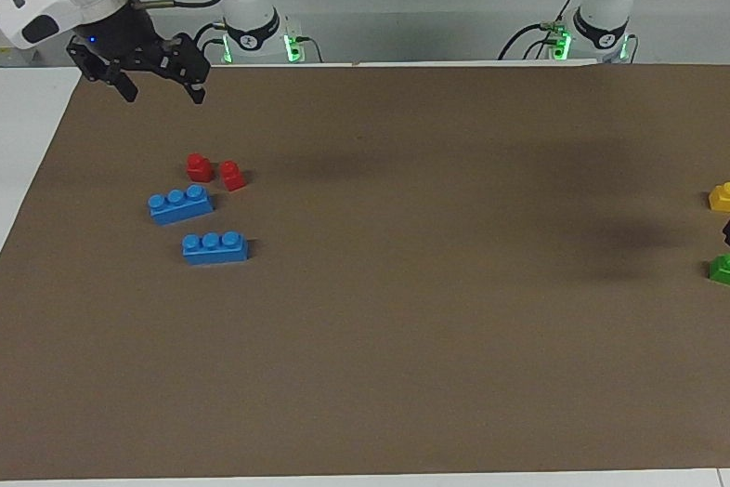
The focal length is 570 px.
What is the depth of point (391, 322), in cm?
90.4
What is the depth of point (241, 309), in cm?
91.1
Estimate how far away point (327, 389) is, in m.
0.843
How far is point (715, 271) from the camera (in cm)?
95.2
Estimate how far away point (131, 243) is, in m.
0.977
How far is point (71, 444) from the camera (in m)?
0.795
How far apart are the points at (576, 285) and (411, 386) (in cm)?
31.5
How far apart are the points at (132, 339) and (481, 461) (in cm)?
55.8
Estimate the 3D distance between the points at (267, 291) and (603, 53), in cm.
93.1
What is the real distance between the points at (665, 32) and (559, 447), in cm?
165.2
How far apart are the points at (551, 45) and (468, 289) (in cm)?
75.9
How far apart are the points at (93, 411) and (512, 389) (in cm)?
60.9
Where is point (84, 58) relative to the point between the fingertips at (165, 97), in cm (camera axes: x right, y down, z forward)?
-6.0, -3.5, -7.5
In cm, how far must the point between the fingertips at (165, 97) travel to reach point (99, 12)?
18.4
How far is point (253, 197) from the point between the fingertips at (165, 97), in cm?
33.6
